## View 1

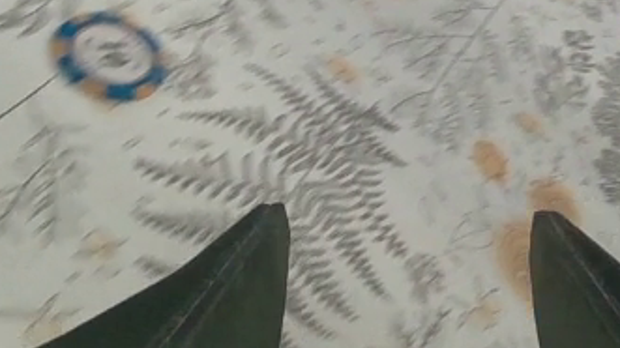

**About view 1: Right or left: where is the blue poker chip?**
left

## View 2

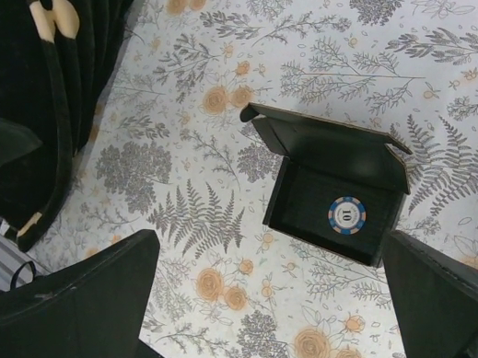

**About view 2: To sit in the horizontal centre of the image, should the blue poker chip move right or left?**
left

